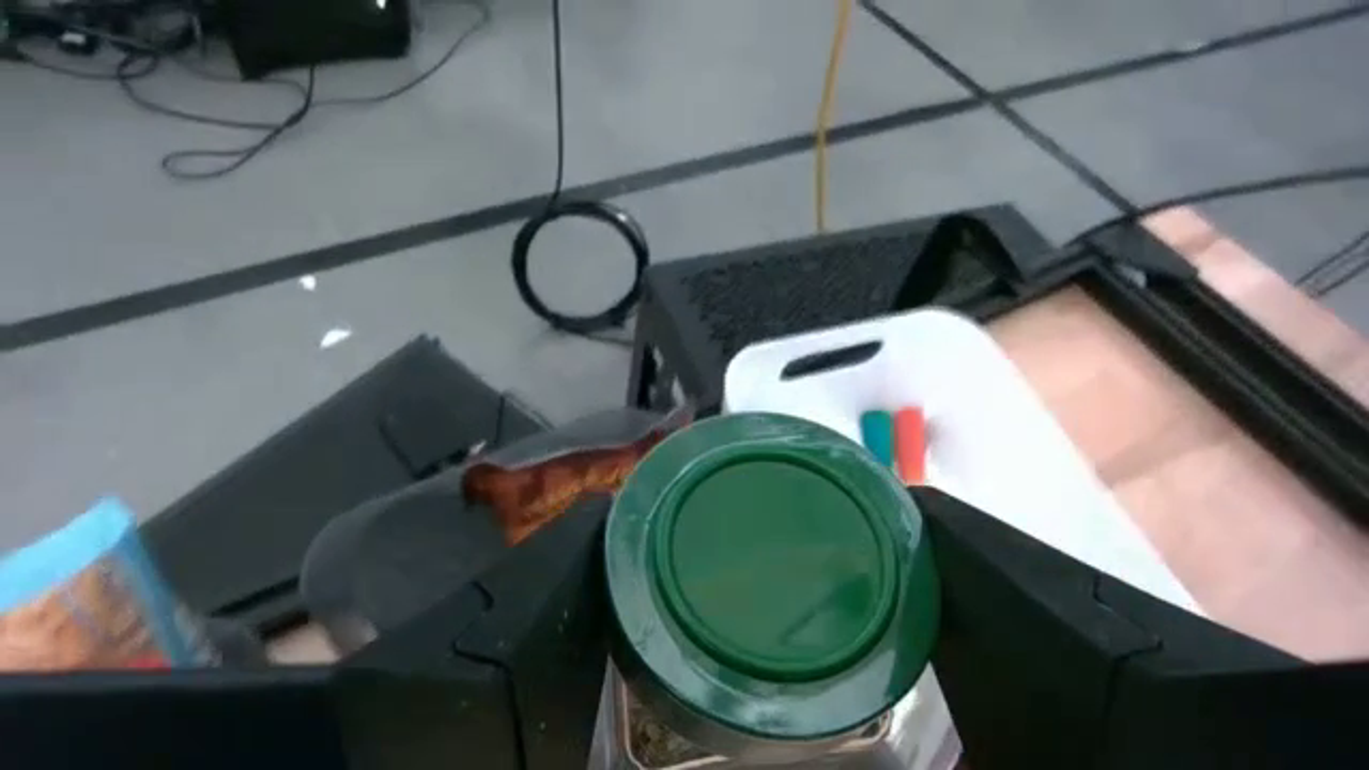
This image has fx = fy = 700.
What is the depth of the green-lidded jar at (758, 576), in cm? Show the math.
Actual size ~ 4.2 cm
Edges: (606, 576), (935, 576)
Size in the image = 935 - 606 = 329 px
Depth = focal length * actual size / size in the image = 700 * 4.2 / 329 = 8.9 cm
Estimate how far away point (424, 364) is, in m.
0.781
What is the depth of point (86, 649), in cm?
16.5
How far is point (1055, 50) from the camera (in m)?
2.694
